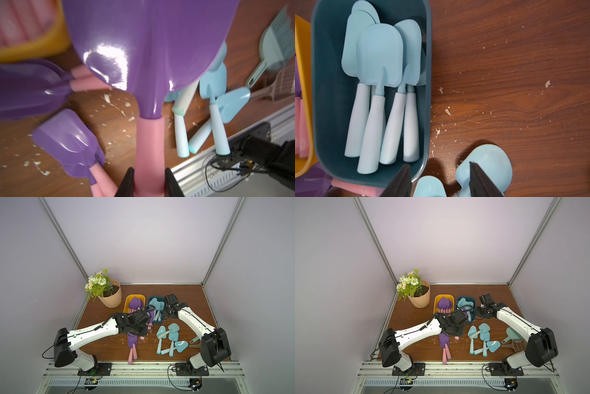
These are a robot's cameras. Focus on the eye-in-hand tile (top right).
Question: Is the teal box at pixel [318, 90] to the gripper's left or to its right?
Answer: Left, judging by the image.

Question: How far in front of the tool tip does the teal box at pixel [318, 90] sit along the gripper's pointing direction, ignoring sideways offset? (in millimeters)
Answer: Close to 97 millimeters.

